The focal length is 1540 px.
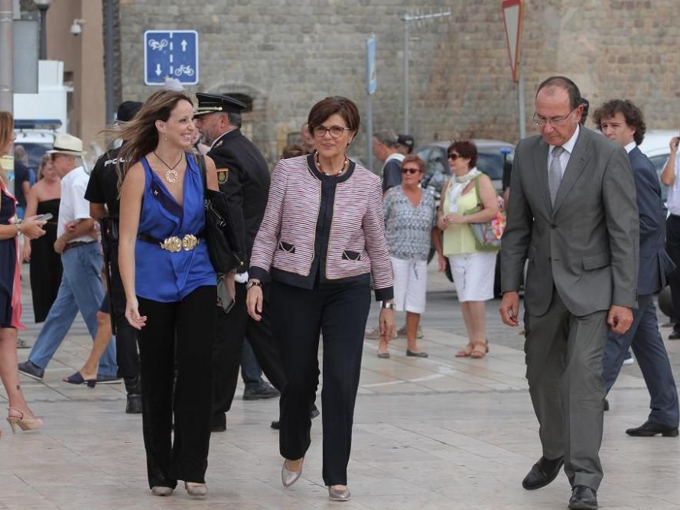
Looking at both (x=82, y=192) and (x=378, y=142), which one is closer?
(x=82, y=192)

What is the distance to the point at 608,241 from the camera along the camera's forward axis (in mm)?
6428

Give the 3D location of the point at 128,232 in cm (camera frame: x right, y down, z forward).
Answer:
(-87, -9, 637)

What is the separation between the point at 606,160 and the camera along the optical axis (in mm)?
6393

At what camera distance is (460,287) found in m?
11.9

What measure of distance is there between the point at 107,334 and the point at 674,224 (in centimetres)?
534

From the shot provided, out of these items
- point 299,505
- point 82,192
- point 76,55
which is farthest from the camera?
point 76,55

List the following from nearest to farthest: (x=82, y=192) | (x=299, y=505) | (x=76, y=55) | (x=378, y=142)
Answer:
(x=299, y=505), (x=82, y=192), (x=378, y=142), (x=76, y=55)

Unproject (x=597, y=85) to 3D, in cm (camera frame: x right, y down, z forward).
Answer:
(676, -445, 4041)

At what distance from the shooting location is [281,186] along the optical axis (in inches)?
260

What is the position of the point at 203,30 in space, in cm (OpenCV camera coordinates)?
(-383, -629, 4321)

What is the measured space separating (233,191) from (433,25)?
36.6 m

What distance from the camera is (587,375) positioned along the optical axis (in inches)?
249

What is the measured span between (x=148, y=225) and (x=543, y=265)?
167cm

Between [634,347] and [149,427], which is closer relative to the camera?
[149,427]

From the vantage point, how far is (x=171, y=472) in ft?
21.3

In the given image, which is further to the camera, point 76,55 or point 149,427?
point 76,55

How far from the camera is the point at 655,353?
27.1 ft

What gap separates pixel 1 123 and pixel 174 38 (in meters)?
7.63

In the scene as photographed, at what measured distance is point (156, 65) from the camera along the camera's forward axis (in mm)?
15446

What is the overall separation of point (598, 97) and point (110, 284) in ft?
109

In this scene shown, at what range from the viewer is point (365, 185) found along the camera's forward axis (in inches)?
261

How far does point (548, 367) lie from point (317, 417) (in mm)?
2534
